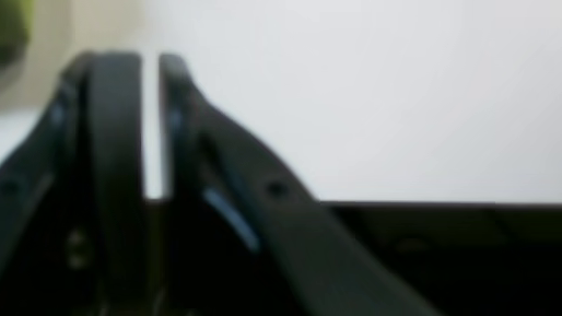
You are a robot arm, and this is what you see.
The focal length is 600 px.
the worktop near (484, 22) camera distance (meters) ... 0.216
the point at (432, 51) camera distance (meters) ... 0.210
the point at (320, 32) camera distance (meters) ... 0.203
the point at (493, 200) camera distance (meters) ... 0.206
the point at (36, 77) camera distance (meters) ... 0.179
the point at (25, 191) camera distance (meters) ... 0.078
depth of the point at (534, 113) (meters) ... 0.214
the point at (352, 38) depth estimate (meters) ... 0.205
